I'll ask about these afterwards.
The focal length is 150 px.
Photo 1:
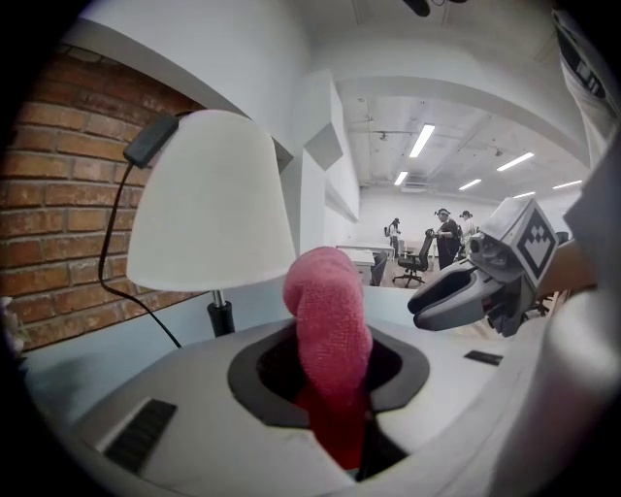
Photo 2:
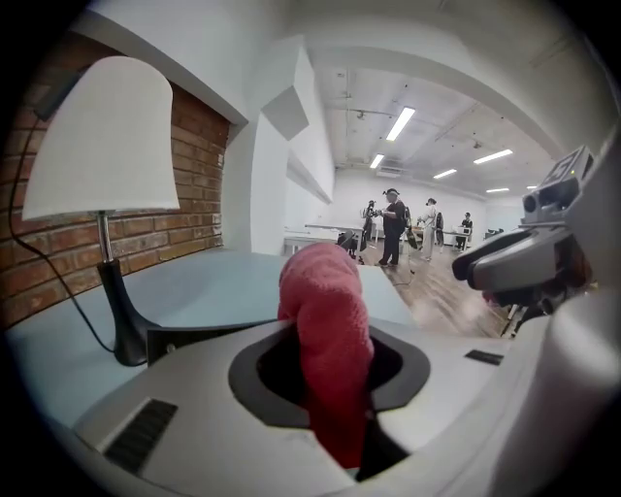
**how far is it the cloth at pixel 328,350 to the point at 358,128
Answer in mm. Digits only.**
3931

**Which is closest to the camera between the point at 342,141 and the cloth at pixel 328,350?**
cloth at pixel 328,350

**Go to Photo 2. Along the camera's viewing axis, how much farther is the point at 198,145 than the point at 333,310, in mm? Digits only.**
389

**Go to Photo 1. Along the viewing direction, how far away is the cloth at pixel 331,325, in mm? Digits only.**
68

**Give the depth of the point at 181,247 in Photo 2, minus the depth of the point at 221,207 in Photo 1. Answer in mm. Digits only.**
378

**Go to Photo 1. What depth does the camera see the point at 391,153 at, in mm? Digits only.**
3128

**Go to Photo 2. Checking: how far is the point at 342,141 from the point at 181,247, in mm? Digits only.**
4246

